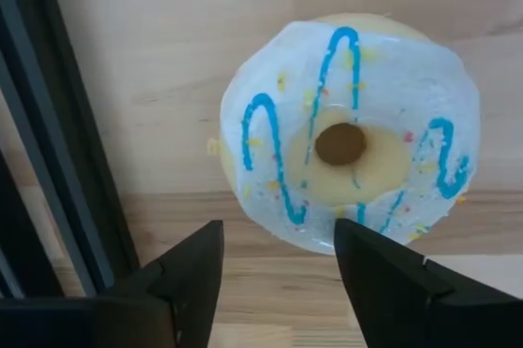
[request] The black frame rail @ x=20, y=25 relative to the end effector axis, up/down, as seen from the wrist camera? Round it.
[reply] up by 7 centimeters
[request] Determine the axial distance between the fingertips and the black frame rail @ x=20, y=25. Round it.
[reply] 2 centimeters
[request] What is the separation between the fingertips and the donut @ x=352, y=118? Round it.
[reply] 4 centimeters
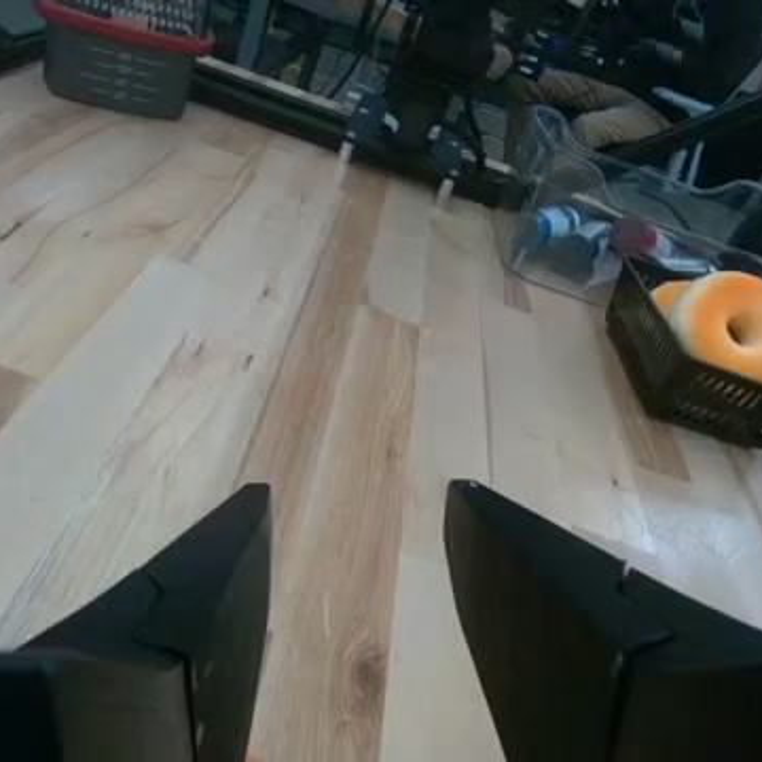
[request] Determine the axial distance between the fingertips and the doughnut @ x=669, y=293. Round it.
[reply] 37 centimeters
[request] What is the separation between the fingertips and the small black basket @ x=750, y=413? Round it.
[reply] 43 centimeters
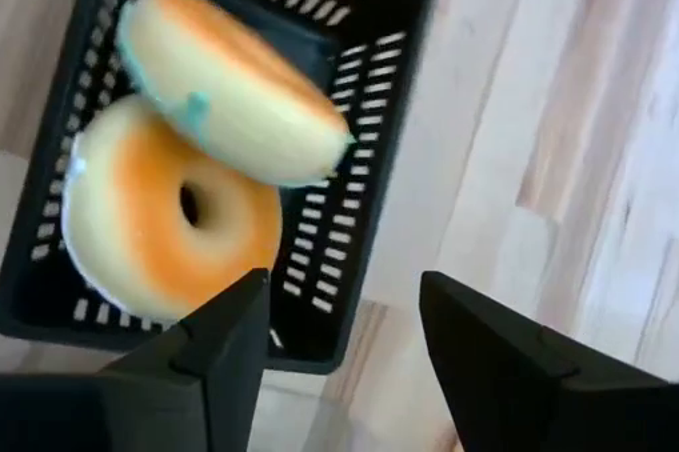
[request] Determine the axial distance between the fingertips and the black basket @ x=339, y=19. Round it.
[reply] 12 centimeters
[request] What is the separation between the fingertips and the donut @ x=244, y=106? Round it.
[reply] 6 centimeters
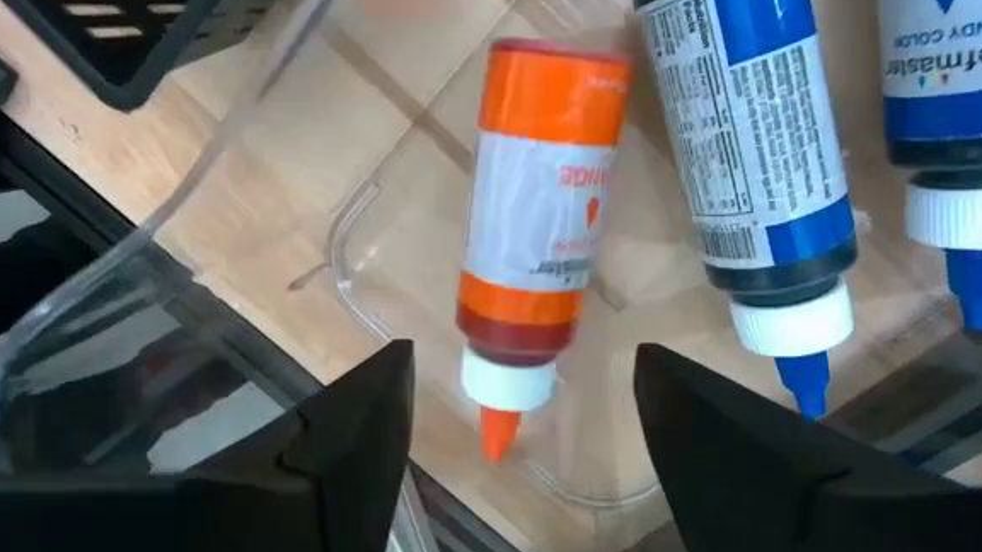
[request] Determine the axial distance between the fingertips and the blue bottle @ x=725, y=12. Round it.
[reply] 3 centimeters
